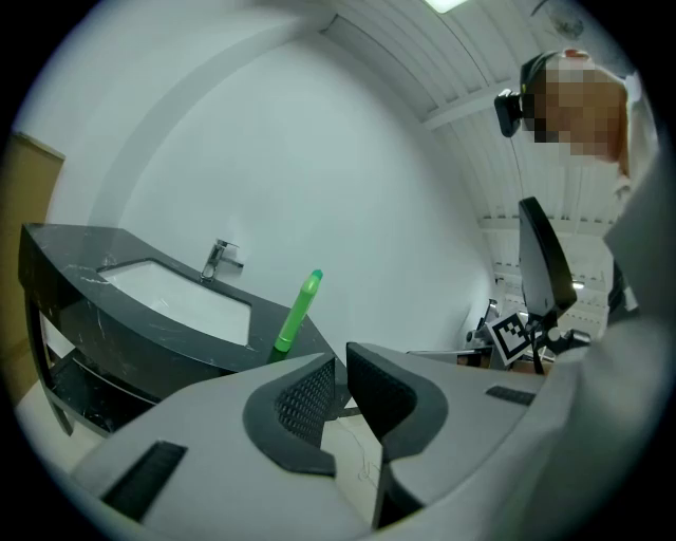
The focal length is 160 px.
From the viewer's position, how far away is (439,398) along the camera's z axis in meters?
0.042

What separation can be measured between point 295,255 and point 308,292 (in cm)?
40.9

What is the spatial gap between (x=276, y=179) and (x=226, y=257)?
0.409 meters

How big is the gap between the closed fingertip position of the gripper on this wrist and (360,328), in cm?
97.8

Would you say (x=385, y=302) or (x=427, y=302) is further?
(x=427, y=302)

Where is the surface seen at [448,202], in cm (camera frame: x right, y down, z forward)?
(109.4, -66.9, 134.0)

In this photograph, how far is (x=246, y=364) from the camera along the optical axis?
25.7 centimetres

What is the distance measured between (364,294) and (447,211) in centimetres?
121.6

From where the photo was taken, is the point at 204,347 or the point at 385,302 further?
the point at 385,302

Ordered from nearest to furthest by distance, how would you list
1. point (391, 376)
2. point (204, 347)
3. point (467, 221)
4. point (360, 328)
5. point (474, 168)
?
point (391, 376) < point (204, 347) < point (360, 328) < point (474, 168) < point (467, 221)

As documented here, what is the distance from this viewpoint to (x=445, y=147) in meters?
1.245

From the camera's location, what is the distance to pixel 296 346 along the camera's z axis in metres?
0.434

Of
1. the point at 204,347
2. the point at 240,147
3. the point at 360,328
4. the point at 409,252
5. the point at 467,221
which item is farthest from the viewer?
the point at 467,221

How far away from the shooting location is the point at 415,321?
1337 millimetres

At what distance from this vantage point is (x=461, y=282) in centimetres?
175.3

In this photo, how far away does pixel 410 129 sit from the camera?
0.978 metres

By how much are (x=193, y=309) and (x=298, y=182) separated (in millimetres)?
662

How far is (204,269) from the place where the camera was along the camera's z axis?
509mm

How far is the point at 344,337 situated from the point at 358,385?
3.122ft

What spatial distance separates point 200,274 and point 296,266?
16.79 inches

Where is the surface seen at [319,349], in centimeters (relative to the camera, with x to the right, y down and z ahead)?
(-6.3, 26.1, 48.3)

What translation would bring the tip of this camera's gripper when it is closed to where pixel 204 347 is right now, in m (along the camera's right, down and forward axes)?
(-0.260, 0.093, 0.118)

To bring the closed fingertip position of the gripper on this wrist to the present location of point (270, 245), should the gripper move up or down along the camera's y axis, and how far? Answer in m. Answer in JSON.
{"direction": "up", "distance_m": 0.160}

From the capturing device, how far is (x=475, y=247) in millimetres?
1900

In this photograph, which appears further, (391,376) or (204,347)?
(204,347)

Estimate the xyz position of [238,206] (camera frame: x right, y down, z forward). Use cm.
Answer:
(-42.9, -26.8, 58.8)

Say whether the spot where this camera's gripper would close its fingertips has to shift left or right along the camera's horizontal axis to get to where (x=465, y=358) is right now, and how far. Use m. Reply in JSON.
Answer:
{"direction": "right", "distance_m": 0.187}
